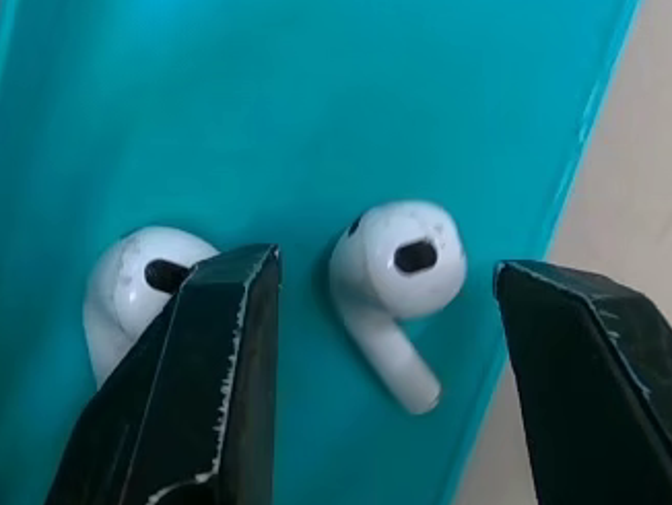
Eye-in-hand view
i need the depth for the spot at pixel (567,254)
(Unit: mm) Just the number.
121
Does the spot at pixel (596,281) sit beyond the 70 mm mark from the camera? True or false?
True
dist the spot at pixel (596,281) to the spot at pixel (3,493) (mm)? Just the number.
80
